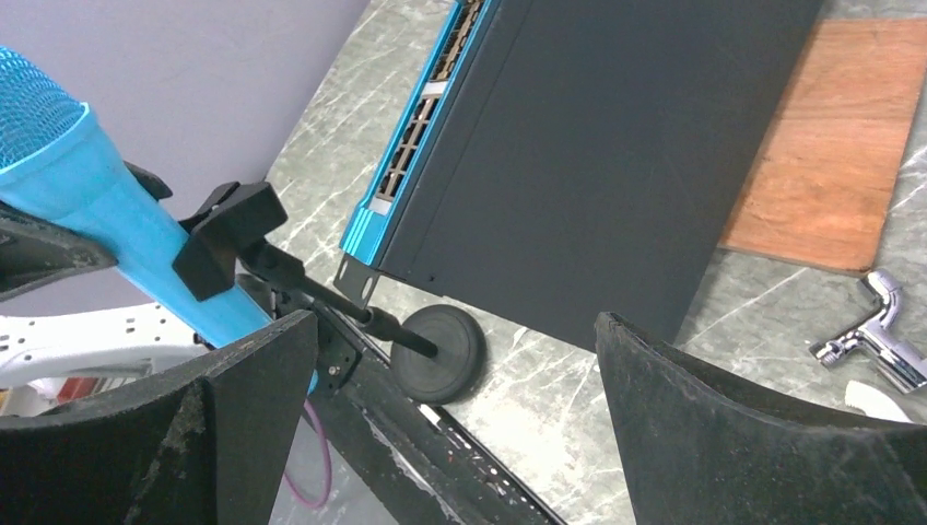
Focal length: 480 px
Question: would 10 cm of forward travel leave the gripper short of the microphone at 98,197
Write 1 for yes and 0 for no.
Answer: 0

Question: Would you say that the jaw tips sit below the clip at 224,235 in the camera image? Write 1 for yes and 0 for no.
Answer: 1

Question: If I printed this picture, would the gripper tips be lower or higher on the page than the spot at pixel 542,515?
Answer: higher

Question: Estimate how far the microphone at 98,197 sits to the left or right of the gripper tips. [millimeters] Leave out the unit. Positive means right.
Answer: -146

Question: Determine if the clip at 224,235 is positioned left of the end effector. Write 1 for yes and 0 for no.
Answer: 1

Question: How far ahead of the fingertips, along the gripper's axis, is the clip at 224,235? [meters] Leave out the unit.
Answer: 0.086

